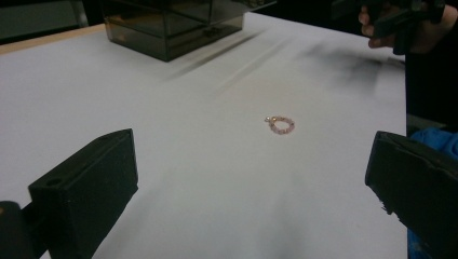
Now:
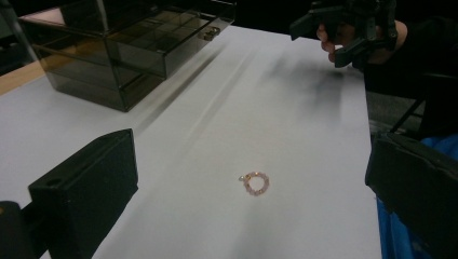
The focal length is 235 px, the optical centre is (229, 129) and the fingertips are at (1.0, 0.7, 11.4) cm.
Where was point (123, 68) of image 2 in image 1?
[172, 16]
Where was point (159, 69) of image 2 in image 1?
[204, 17]
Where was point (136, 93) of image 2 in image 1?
[179, 49]
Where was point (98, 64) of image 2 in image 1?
[152, 12]
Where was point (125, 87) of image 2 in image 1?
[171, 38]
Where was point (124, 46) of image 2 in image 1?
out of view
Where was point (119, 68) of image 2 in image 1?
[168, 16]
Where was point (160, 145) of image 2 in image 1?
[193, 87]
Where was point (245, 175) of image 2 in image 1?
[271, 117]
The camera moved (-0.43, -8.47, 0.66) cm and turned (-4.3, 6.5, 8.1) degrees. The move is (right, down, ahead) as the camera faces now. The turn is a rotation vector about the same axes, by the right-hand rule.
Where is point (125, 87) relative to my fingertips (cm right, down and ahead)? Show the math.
In image 1: (171, 38)
Lens distortion: small
Corrected for the turn = (171, 38) rotated by (4.3, -6.5, -8.1) degrees = (125, 25)
Shift in y = 25 - 87 = -62 px
Pixels from centre = 25 - 129 = -104 px
Depth = (focal length * move down - pixels from centre * move ahead) / shift = (235 * (-8.47) - (-104) * 0.66) / (-62) = (-1990.45 - (-68.64)) / (-62) = -1921.81 / (-62) = 31.0 cm
Right of the camera = (x - centre x) * depth / focal length = (125 - 229) * 31.0 / 235 = -13.7 cm
Down from the camera = (y - centre y) * depth / focal length = (87 - 129) * 31.0 / 235 = -5.5 cm
From the fingertips = (right, down, depth) - fingertips = (-13.7, -5.5, 31.0) - (1.0, 0.7, 11.4) = (-14.7, -6.2, 19.6) cm
If I closed now, would that point be between the fingertips? no
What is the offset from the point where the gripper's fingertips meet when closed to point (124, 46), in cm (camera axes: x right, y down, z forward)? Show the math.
In image 1: out of view, so can't triangulate
Depth ~ 25.6 cm
Right of the camera = (x - centre x) * depth / focal length = (124 - 229) * 25.6 / 235 = -11.4 cm
Down from the camera = (y - centre y) * depth / focal length = (46 - 129) * 25.6 / 235 = -9.0 cm
From the fingertips = (right, down, depth) - fingertips = (-11.4, -9.0, 25.6) - (1.0, 0.7, 11.4) = (-12.4, -9.7, 14.2) cm
If I closed now, would that point be between the fingertips? no
